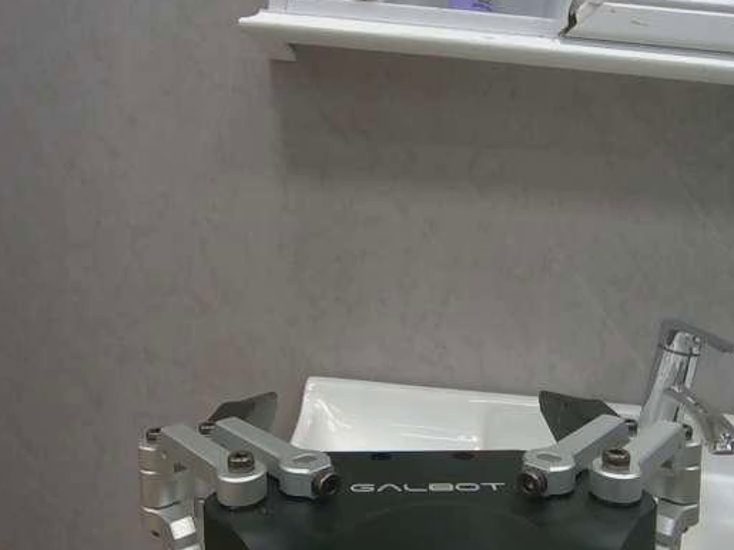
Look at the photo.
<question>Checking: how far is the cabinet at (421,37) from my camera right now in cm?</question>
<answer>About 49.8 centimeters.</answer>
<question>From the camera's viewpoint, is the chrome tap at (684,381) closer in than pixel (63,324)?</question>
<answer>Yep.</answer>
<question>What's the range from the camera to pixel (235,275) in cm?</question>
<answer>About 66.7 centimeters.</answer>
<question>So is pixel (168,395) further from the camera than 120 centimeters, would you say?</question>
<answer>Nope.</answer>
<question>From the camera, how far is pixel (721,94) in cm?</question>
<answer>About 60.6 centimeters.</answer>
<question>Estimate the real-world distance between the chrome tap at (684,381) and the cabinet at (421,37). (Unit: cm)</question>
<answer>About 43.0 centimeters.</answer>
